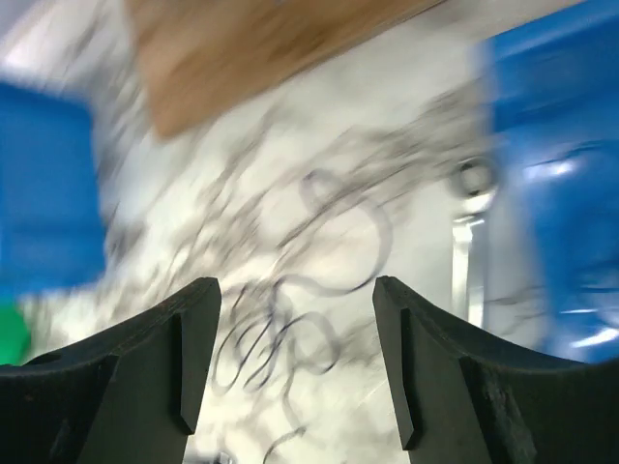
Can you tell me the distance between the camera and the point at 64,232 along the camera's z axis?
1.306 feet

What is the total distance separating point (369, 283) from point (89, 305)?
13.95 inches

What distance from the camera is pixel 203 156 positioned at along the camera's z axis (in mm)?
377

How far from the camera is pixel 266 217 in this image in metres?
0.349

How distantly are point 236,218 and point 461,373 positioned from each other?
31.4 centimetres

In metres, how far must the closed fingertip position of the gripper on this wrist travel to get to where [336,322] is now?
0.185

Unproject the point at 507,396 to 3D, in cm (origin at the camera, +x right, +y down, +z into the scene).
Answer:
(2.6, 2.2, 5.1)

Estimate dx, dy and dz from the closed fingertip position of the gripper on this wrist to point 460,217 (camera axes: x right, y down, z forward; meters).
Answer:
(0.114, -0.031, 0.126)

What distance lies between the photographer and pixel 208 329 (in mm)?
131

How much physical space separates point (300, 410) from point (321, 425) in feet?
0.075

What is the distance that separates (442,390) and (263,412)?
0.321 m

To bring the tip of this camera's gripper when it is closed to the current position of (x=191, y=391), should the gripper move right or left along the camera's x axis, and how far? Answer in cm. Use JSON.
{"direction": "left", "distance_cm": 3.0}

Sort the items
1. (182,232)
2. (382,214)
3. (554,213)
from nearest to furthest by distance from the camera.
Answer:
(554,213)
(382,214)
(182,232)

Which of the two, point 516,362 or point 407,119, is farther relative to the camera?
point 407,119

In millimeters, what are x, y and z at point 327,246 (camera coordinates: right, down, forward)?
(13, 11, 324)

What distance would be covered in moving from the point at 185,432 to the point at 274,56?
302 mm

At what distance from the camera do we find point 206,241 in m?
0.379

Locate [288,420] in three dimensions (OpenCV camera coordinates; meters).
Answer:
(-0.021, 0.170, 0.346)

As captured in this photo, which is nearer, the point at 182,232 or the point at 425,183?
the point at 425,183

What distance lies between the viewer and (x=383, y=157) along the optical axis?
0.301m

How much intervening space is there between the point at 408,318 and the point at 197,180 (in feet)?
1.053

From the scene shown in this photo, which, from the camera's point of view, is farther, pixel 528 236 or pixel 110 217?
pixel 110 217

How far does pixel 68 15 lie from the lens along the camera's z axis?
458 millimetres

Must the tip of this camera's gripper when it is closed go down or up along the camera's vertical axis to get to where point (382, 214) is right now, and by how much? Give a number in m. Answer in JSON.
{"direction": "up", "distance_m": 0.036}

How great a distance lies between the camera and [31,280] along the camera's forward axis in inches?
14.24

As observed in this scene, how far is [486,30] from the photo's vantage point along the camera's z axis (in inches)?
10.50

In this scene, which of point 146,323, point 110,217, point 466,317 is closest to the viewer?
point 146,323
